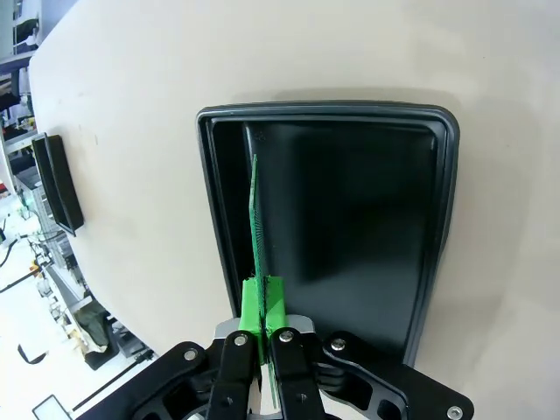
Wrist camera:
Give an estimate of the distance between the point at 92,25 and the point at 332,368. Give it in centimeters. Around 38.5 cm.
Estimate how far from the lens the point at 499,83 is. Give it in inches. Around 4.1 in.
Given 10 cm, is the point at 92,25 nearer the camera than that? Nope.
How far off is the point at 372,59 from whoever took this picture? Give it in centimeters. Around 13.4 cm.
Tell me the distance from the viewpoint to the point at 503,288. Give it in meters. Around 0.135 m.
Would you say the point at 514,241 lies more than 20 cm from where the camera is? Nope.
